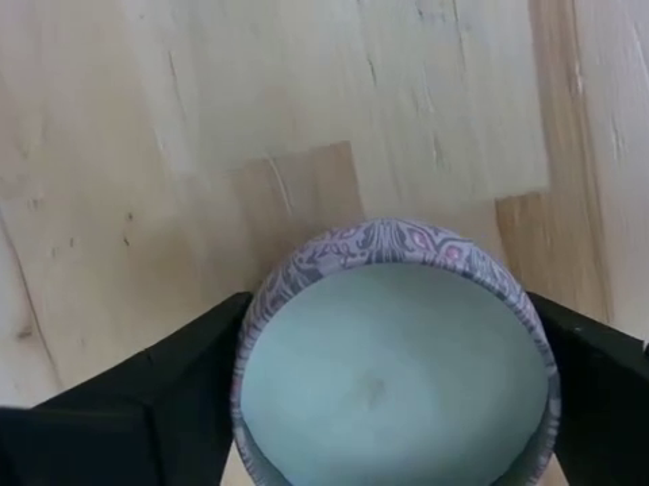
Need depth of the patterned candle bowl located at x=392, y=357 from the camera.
Depth: 8 centimetres.

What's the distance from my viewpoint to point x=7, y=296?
12 centimetres or so.

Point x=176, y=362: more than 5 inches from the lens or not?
No

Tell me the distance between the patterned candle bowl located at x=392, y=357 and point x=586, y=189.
6 centimetres

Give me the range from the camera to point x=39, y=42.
10 centimetres.

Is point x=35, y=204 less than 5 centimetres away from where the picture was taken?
No

